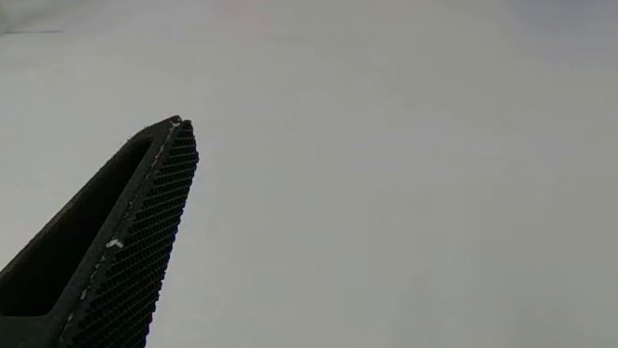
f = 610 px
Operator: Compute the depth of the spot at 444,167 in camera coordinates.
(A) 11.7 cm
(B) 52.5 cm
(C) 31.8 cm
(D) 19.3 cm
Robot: (C) 31.8 cm
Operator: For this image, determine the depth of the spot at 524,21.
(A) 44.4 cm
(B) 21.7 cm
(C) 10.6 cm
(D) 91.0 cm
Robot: (A) 44.4 cm
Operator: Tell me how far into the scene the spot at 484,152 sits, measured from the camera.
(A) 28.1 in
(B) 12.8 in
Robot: (B) 12.8 in
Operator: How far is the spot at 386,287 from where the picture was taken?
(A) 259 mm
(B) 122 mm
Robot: (A) 259 mm
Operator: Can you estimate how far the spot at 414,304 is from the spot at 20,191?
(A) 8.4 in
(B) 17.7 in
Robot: (A) 8.4 in
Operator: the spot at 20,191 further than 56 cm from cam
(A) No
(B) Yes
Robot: (A) No
